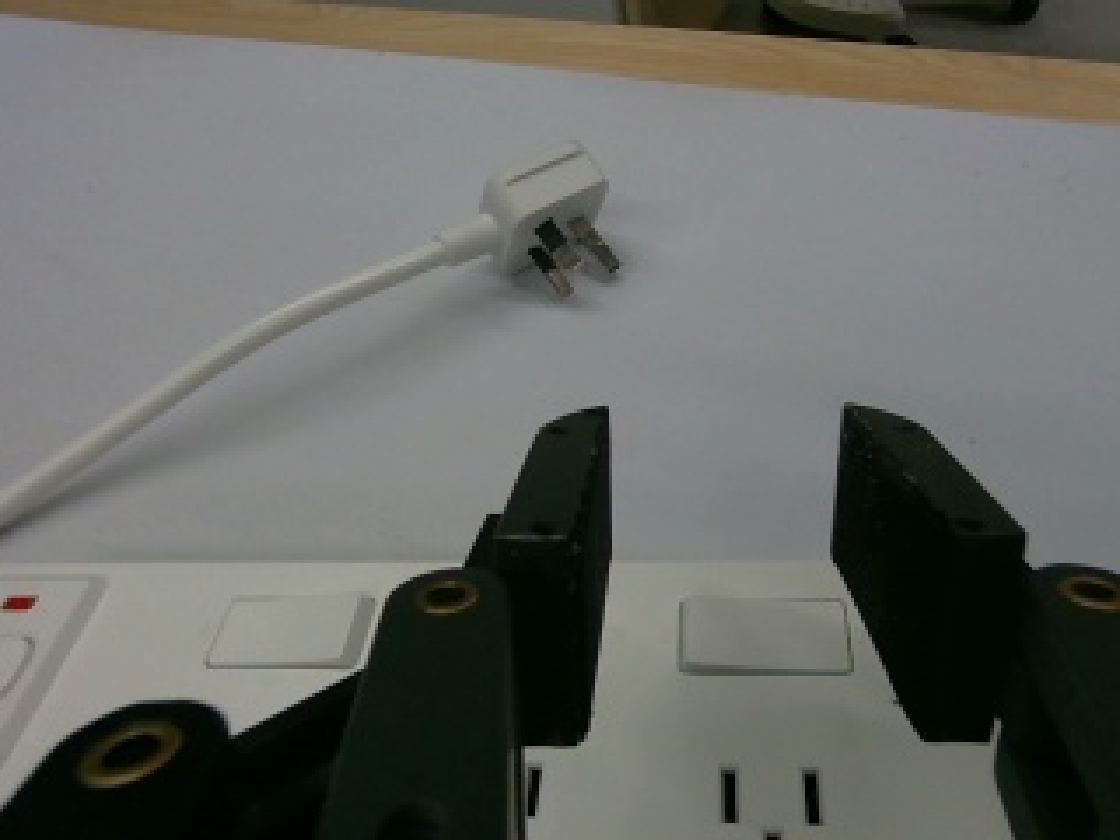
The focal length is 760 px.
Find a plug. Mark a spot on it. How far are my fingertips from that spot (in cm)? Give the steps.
Where the fingertips would meet: pixel (720, 463), depth ~ 11.2 cm
Plug: pixel (544, 194), depth ~ 22.1 cm
Ahead = object depth - fingertip depth = 22.1 - 11.2 = 10.9 cm
Right of the fingertips ~ -4.3 cm
Down from the fingertips ~ -7.2 cm
Distance = sqrt(ahead**2 + right**2 + down**2) = sqrt(10.9**2 + (-4.3)**2 + (-7.2)**2) = 13.8 cm
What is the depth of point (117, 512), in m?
0.197
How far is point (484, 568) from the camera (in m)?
0.074
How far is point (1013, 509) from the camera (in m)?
0.176
